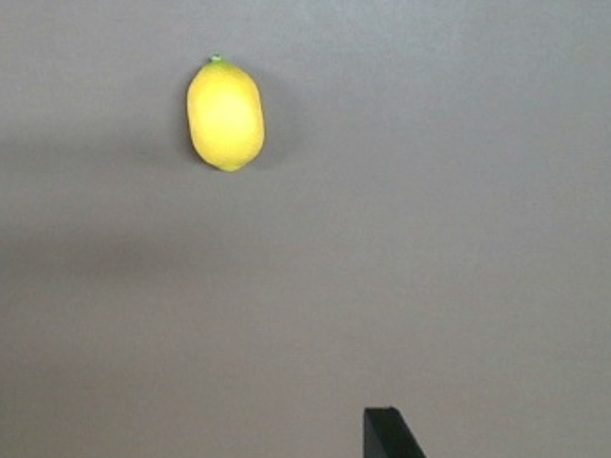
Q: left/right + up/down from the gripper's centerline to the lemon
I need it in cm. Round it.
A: 2 cm to the right; 7 cm up
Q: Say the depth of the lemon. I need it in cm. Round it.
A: 52 cm
